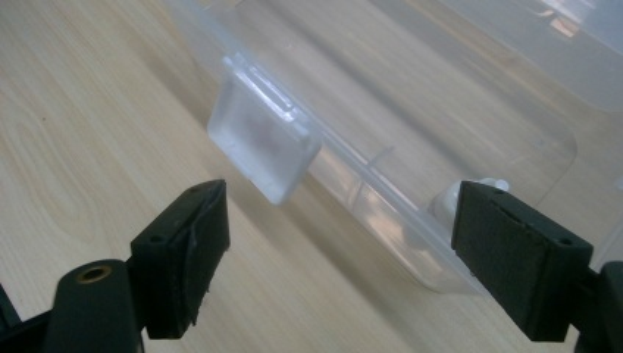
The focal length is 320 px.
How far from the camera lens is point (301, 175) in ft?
0.57

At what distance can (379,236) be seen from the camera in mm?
228

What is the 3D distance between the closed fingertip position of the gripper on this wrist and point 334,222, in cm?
12.3

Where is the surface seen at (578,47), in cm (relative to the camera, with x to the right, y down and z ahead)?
(23.3, -11.3, 27.5)

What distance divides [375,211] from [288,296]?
0.282ft

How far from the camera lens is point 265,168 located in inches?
7.24

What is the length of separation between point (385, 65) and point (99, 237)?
264 millimetres

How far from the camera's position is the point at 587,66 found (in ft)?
0.88

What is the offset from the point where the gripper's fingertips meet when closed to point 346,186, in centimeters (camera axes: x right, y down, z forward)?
(1.8, -0.2, 12.9)

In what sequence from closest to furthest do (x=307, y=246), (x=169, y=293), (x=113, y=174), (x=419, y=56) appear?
(x=169, y=293)
(x=307, y=246)
(x=113, y=174)
(x=419, y=56)

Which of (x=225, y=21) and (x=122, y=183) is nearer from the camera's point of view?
(x=122, y=183)

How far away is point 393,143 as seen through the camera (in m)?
0.25

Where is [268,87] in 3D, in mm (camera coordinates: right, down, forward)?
(-21, -44, 156)

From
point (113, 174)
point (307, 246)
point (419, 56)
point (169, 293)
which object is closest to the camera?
point (169, 293)

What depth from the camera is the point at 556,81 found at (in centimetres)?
26.5

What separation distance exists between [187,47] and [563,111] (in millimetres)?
325

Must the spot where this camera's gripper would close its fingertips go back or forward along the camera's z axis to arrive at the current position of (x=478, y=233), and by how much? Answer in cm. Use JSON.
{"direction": "back", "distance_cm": 2.4}

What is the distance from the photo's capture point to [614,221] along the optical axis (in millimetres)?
229

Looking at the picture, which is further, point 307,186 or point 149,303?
point 307,186

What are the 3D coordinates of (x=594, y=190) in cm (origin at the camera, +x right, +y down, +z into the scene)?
(21.2, 1.0, 23.6)

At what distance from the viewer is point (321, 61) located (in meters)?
0.28

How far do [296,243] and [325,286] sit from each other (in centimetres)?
3.5

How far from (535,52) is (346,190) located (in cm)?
20.9

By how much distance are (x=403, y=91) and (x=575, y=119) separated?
5.44 inches

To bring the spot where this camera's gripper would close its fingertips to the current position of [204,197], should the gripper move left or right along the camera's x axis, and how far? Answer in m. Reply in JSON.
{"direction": "left", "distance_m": 0.037}

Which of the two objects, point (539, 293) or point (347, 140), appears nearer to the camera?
point (539, 293)

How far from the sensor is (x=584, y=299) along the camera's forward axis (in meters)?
0.07
